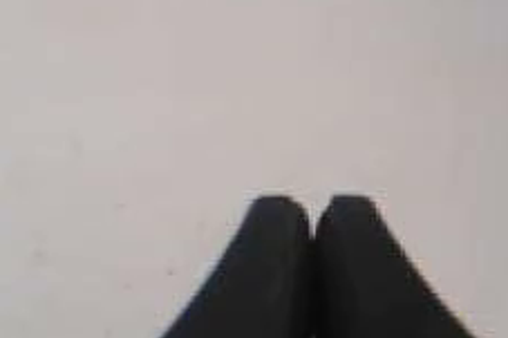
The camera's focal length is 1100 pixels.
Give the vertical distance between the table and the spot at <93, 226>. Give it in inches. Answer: 0.0 inches
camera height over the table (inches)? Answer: 10.6 inches
